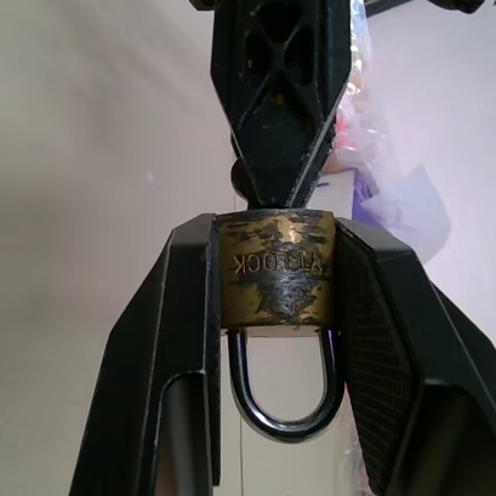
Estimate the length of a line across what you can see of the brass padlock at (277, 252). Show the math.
Actual span ≈ 2.1 cm
Endpoints: (277, 210), (277, 325)
Span in pixels = 325 - 210 = 115 px
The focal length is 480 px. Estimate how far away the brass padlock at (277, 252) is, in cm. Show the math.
Distance = focal length × actual span / span in pixels = 480 × 2.1 / 115 = 8.8 cm
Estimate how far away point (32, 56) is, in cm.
21.8
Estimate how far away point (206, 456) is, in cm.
6.5
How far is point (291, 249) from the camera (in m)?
0.09
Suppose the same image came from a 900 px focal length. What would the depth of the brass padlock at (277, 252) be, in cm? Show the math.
Distance = focal length × actual span / span in pixels = 900 × 2.1 / 115 = 16.4 cm
